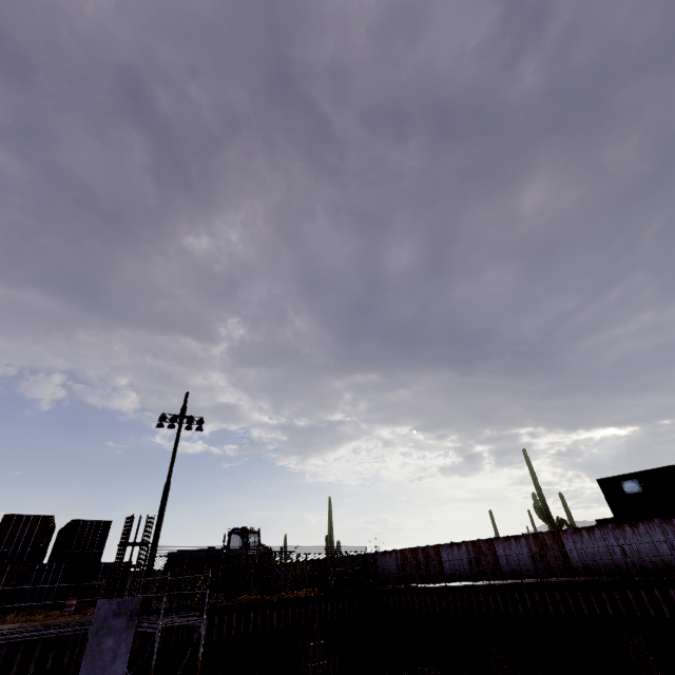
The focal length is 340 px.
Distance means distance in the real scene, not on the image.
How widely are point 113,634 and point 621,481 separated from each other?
27714 millimetres

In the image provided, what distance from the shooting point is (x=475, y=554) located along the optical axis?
22.1 metres

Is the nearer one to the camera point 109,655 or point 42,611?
point 109,655

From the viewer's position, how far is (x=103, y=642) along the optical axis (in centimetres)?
616

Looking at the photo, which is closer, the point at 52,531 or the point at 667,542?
the point at 667,542

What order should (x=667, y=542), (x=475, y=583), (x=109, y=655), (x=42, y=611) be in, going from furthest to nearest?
(x=475, y=583)
(x=42, y=611)
(x=667, y=542)
(x=109, y=655)

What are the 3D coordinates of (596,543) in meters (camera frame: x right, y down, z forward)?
(13.83, 11.02, 18.03)

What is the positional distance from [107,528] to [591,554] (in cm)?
3057

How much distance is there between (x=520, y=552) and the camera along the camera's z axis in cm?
2031

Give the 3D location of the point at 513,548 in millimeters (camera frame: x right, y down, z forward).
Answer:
(10740, 12933, 20641)

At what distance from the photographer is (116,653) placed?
244 inches

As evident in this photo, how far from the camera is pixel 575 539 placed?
18703 mm

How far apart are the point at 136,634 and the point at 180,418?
10231mm

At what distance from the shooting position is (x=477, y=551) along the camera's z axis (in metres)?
22.0

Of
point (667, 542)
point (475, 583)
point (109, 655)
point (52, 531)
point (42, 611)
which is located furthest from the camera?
point (52, 531)

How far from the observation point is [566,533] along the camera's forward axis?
1908 cm

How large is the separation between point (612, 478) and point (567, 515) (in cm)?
655

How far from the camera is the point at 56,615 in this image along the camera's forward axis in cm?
1741

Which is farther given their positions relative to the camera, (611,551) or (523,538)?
(523,538)

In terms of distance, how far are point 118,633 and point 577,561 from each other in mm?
19818

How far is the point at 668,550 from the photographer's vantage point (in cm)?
1612

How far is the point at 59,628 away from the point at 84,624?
2.68 ft

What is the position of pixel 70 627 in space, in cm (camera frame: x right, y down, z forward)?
(-969, 1049, 1223)
